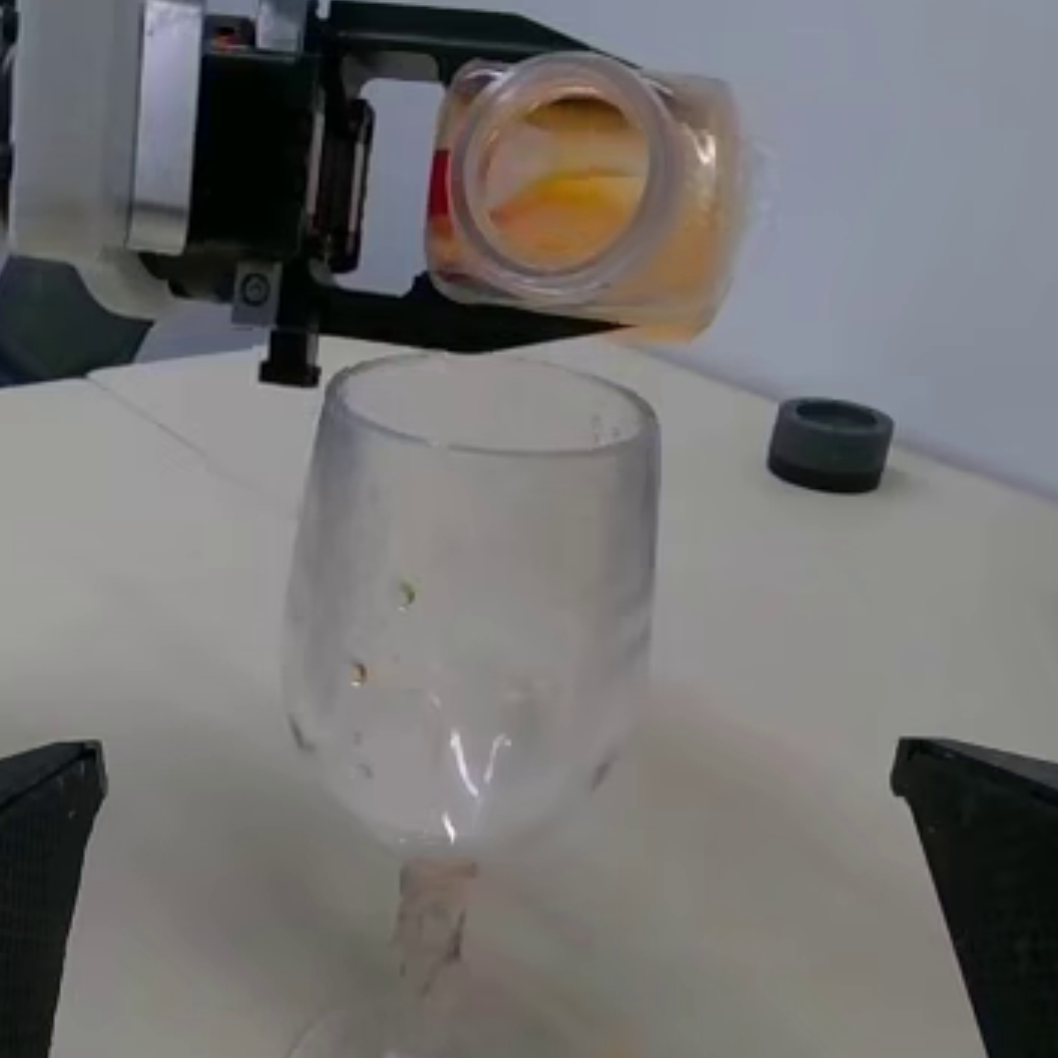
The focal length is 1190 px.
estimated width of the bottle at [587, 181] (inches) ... 2.1
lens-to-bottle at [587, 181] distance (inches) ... 7.9
